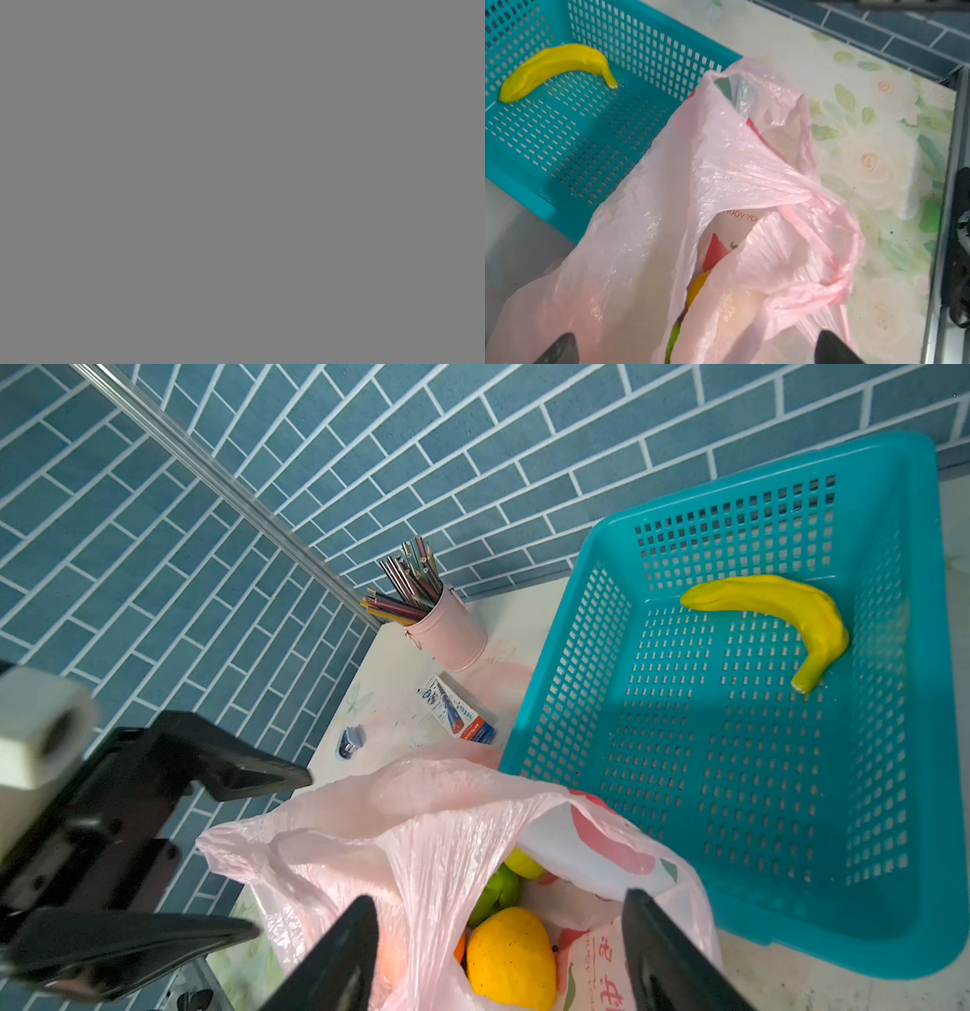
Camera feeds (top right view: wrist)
**Tell me which of the banana located at (x=557, y=69) and the crumpled twist located at (x=839, y=278) is more distant from the lens.**
the banana

**the point at (x=582, y=75) or the point at (x=863, y=81) nearer to camera**
the point at (x=582, y=75)

**Answer this for the image: the point at (x=899, y=229) closer to the camera than the point at (x=903, y=111)? (yes/no)**
yes

**camera to the point at (x=926, y=148) distance pls
In meters, please.**
0.482 meters

**How far away from the viewer does the point at (x=969, y=347) sit? In meters, please.**
0.369 meters

**dist the banana located at (x=557, y=69) to the crumpled twist located at (x=839, y=278)? In meters, please.**
0.439 meters

**What's the range from the camera to the point at (x=561, y=141)? In meters, please.**
0.370 meters

